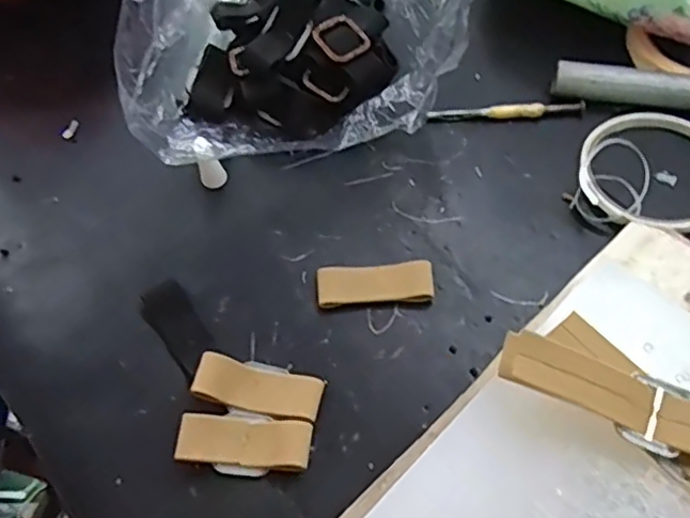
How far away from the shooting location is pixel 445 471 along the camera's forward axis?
25.5 centimetres

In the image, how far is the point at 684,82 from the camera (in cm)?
37.8

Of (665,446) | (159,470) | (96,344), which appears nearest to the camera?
(665,446)

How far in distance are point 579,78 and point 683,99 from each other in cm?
6.1

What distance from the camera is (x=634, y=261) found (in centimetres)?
31.7

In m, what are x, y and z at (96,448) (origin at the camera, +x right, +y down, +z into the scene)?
(-0.117, 0.089, 0.313)

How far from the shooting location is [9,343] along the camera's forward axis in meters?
0.345

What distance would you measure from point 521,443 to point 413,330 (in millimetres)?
95

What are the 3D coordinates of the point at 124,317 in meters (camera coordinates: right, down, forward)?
(-0.114, 0.031, 0.347)

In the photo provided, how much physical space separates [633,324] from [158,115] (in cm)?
26.7

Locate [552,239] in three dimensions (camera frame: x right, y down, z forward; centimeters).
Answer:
(11.5, -1.1, 36.0)

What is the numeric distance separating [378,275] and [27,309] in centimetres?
18.7

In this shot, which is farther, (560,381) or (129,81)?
(129,81)

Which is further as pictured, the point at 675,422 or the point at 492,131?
the point at 492,131

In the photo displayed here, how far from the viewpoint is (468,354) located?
0.330 metres

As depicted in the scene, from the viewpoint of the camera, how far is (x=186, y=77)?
15.81 inches

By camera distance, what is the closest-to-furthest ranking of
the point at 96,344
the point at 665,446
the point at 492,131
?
1. the point at 665,446
2. the point at 96,344
3. the point at 492,131

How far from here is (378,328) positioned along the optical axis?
33.8 centimetres

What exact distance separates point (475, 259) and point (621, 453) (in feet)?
0.440

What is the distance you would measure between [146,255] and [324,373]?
0.122m

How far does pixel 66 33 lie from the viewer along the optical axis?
1.429ft

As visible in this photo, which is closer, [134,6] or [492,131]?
[134,6]

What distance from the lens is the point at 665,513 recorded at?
241mm
